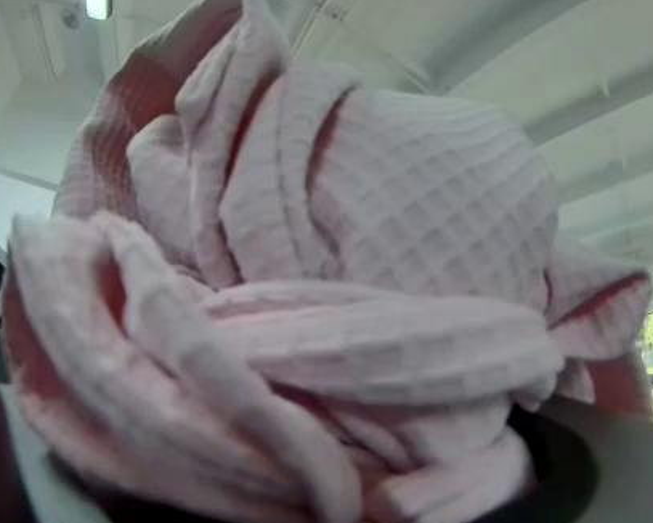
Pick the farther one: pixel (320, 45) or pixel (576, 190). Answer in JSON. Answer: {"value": "pixel (576, 190)"}
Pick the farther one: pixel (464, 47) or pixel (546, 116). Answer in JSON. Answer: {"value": "pixel (546, 116)"}
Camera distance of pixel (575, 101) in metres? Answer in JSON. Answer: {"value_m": 1.50}
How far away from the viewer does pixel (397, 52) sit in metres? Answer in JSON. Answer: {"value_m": 1.65}
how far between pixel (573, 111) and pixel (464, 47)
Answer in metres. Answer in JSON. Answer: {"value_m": 1.59}
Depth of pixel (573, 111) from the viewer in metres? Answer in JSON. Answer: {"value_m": 1.57}
